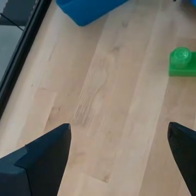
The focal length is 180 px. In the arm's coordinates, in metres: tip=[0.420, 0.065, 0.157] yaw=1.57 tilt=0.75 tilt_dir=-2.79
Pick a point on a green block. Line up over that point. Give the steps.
Green block: at (193, 61)
Going straight down, the gripper lands at: (147, 148)
Offset right in the image ≈ 0.073 m
Offset up in the image ≈ 0.111 m
Image right, in the arm's axes = (cos(yaw), sin(yaw)) = (cos(1.57), sin(1.57)) = (0.001, 1.000)
Image up, in the arm's axes = (-sin(yaw), cos(yaw)) = (-1.000, 0.001)
Move = offset right × image right + offset up × image up = 0.073 × (0.001, 1.000) + 0.111 × (-1.000, 0.001) = (-0.111, 0.073) m
New position = tip + move = (0.420, 0.065) + (-0.111, 0.073) = (0.309, 0.138) m
Length of the move = √((-0.111)² + 0.073²) = 0.133 m
Lined up before moving (within 0.02 m)? 0.133 ≥ 0.02, so no
